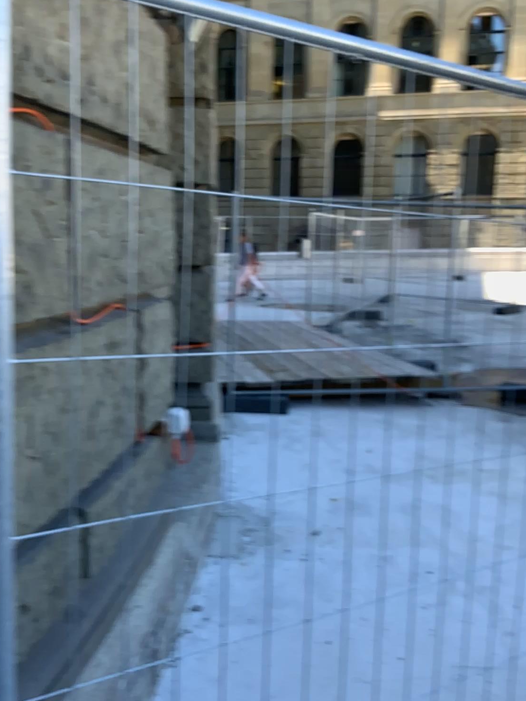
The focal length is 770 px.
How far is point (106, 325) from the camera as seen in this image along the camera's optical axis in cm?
237

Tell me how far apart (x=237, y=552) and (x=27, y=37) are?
2.83 m

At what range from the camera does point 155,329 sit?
2901mm

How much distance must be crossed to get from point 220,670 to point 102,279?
1.57m

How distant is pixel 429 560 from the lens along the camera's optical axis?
3927mm

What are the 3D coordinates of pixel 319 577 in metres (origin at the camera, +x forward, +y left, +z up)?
(3.70, -0.27, -1.11)

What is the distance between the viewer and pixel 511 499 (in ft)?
15.5

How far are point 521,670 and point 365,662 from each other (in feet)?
2.00

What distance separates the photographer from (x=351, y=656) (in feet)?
10.0

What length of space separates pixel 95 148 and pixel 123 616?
1.48 m

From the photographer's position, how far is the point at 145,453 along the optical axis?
9.20 feet

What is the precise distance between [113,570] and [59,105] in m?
1.46

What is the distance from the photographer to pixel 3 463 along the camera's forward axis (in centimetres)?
119

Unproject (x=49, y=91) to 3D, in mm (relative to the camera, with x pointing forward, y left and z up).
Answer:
(1858, 515, 625)

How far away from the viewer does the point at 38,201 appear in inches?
72.2

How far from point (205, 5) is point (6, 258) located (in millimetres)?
558

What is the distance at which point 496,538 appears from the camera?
4.19 metres

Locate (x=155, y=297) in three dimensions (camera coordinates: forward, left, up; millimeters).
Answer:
(2913, 407, 202)
